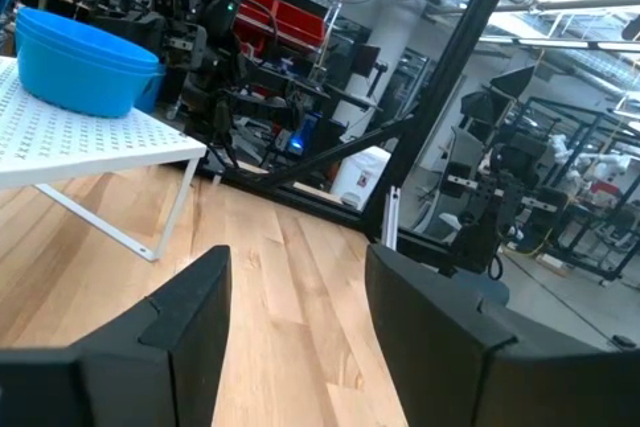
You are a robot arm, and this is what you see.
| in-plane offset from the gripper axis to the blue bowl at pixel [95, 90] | 0.143 m left, 0.017 m up |
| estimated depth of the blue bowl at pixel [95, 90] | 0.338 m |
